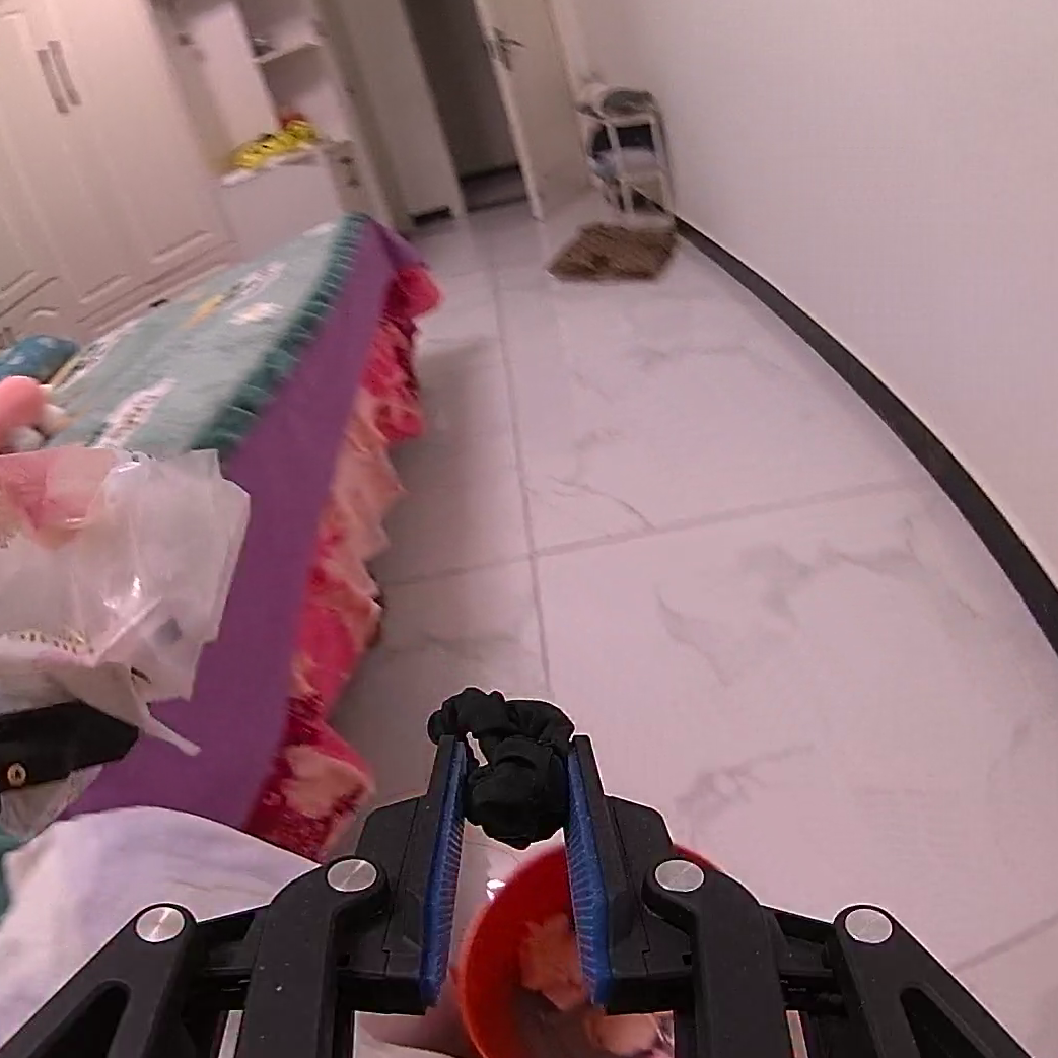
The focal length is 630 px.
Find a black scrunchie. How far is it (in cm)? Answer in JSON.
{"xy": [514, 798], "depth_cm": 11.2}
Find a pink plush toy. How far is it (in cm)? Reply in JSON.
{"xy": [18, 414], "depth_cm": 69.7}
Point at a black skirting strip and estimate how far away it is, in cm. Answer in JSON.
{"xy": [824, 345], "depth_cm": 128.3}
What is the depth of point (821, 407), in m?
1.179
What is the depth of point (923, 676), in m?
0.727
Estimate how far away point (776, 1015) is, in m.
0.050
